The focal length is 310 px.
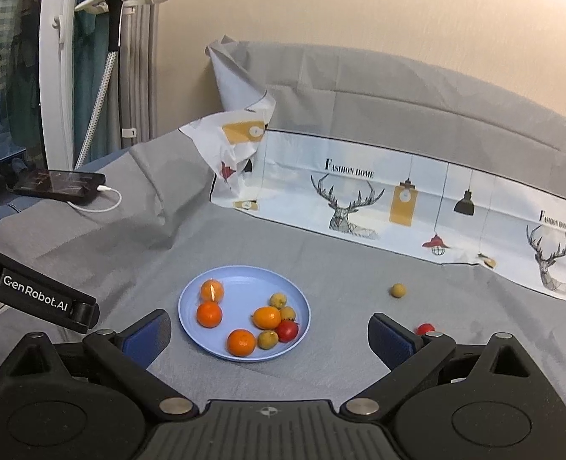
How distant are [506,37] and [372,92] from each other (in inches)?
18.79

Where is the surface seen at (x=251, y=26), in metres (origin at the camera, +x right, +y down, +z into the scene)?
(-0.095, -0.651, 0.860)

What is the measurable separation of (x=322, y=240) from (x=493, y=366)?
621mm

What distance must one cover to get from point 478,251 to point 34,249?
2.949 ft

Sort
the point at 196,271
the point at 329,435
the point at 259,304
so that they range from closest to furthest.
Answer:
the point at 329,435 → the point at 259,304 → the point at 196,271

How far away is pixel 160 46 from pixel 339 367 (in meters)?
1.191

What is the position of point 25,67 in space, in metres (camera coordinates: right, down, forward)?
(-1.528, -1.005, 1.232)

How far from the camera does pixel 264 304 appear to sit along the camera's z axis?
1.599ft

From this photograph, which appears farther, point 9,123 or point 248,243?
point 9,123

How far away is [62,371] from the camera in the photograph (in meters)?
0.059

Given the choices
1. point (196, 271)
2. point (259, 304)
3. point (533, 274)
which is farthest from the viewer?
point (533, 274)

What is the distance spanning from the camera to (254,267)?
533mm

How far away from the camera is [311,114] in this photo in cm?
77.0

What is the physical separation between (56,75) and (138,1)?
1.505ft

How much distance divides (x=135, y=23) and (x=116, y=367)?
3.552 feet

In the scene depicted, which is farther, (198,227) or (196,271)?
(198,227)

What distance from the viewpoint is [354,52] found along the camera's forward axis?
2.327 ft

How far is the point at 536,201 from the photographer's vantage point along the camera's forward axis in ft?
2.085

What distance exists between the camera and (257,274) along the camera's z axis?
53.1 cm

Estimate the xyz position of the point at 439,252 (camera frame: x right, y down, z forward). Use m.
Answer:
(0.369, 0.051, 0.680)

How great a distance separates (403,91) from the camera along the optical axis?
0.695 m

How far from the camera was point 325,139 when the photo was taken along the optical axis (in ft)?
2.557

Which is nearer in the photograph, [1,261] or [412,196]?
[1,261]
